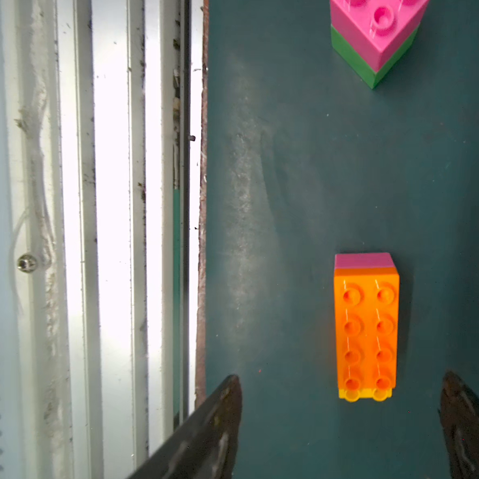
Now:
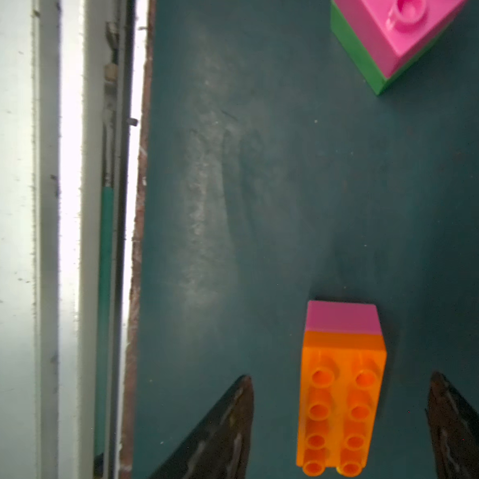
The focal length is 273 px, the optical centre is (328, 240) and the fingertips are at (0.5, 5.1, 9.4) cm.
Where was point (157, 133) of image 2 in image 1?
[212, 140]
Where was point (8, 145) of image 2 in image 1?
[111, 164]
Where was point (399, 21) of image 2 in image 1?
[378, 29]
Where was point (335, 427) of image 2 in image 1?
[366, 343]
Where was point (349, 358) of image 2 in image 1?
[371, 282]
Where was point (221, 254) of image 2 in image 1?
[265, 225]
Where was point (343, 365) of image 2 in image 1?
[366, 288]
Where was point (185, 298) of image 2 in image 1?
[239, 264]
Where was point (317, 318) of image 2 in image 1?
[343, 262]
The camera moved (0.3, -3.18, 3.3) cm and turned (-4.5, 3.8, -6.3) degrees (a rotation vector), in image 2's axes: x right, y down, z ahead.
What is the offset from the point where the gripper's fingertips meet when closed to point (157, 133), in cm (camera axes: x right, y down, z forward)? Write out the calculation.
Same point in image 1: (212, 140)
Lens distortion: small
Corrected for the turn = (212, 140) rotated by (4.5, -3.8, 6.3) degrees = (199, 97)
Disparity in x = 199 - 157 = 42 px
Pixels from centre = 199 - 328 = -129 px
Depth = (focal length × move right - pixels from centre × move ahead) / disparity = (273 × 0.3 - (-129) × 3.3) / 42 = (81.9 - (-425.7)) / 42 = 507.6 / 42 = 12.1 cm
Right of the camera ≈ -7.6 cm
Down from the camera ≈ -4.4 cm
Offset = (right, down, depth) - fingertips = (-7.6, -4.4, 12.1) - (0.5, 5.1, 9.4) = (-8.1, -9.5, 2.7) cm
Would the fingertips close on that exact spot? no
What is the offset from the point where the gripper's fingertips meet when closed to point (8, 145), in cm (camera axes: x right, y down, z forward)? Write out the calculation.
Same point in image 1: (111, 164)
Lens distortion: small
Corrected for the turn = (111, 164) rotated by (4.5, -3.8, 6.3) degrees = (84, 108)
Disparity in x = 84 - 8 = 76 px
Pixels from centre = 84 - 328 = -244 px
Depth = (focal length × move right - pixels from centre × move ahead) / disparity = (273 × 0.3 - (-244) × 3.3) / 76 = (81.9 - (-805.2)) / 76 = 887.1 / 76 = 11.7 cm
Right of the camera ≈ -13.8 cm
Down from the camera ≈ -3.8 cm
Offset = (right, down, depth) - fingertips = (-13.8, -3.8, 11.7) - (0.5, 5.1, 9.4) = (-14.3, -8.9, 2.3) cm
Would the fingertips close on that exact spot? no
